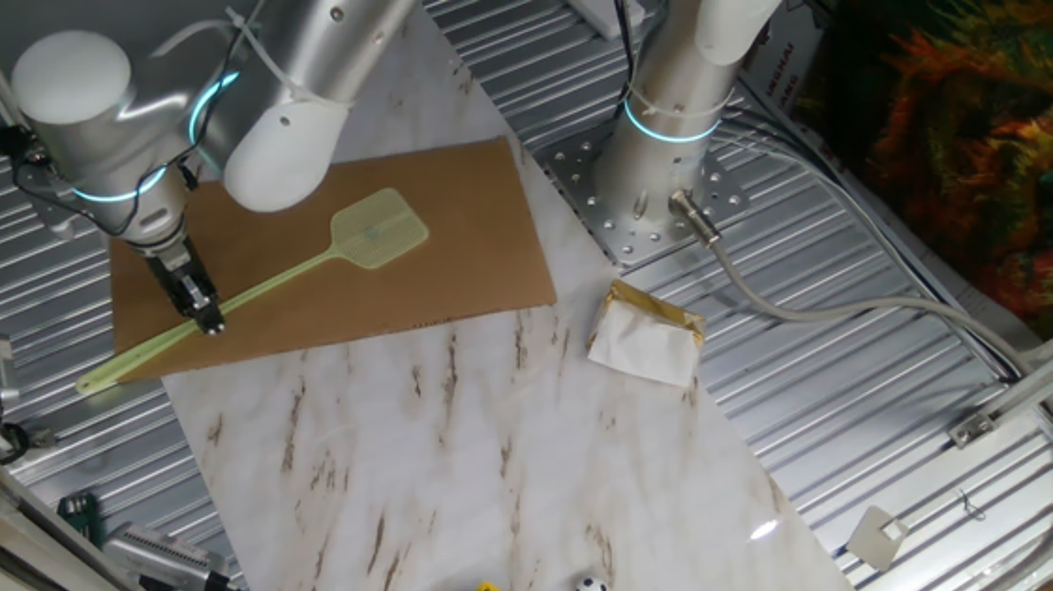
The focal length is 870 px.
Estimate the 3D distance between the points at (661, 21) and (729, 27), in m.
0.088
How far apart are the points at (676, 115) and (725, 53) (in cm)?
10.2
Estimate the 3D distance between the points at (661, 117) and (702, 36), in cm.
13.8
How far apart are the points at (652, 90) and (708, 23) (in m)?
0.136
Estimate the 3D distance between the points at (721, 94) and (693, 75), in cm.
6.7
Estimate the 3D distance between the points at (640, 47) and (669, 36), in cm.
6.4
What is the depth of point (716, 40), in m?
0.935
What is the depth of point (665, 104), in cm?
104.0
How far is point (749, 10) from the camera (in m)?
0.910
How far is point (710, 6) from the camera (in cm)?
88.9
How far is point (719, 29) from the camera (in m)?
0.917
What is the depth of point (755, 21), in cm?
93.7
